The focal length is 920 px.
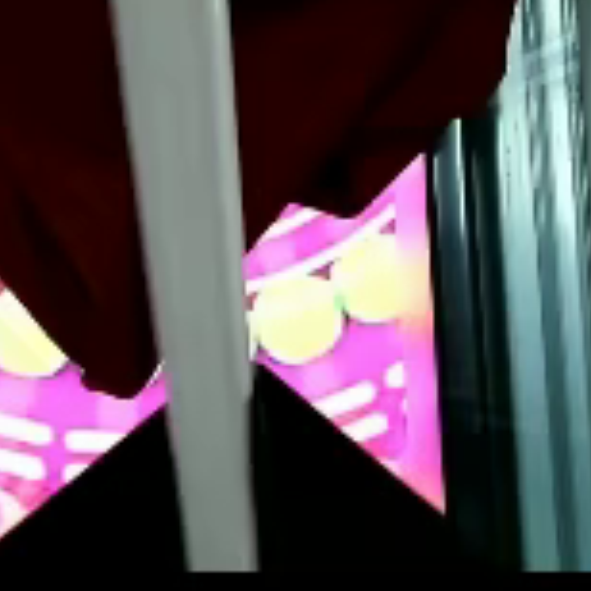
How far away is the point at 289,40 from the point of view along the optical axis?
1.122 ft

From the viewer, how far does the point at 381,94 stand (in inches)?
13.66

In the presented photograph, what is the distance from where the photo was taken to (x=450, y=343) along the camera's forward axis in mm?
381

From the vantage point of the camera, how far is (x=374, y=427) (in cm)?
37.4

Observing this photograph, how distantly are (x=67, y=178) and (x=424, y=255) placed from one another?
145 mm

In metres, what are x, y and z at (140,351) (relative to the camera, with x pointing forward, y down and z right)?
(0.347, 0.021, -0.059)

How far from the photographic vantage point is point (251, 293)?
14.23 inches

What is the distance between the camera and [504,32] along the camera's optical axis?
34.7 cm

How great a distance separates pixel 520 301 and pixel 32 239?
0.196 m

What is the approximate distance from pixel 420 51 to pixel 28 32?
0.478ft

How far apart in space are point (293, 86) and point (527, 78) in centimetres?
10.4

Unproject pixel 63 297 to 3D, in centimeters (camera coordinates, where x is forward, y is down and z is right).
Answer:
(34.2, 0.1, -8.7)

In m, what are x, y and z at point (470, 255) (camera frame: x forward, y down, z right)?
(0.382, -0.016, 0.071)

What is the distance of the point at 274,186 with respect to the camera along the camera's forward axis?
0.341 metres

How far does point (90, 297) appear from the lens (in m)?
0.341

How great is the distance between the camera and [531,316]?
15.21 inches

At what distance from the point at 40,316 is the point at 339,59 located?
0.482 ft

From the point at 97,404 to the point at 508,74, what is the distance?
0.211 m
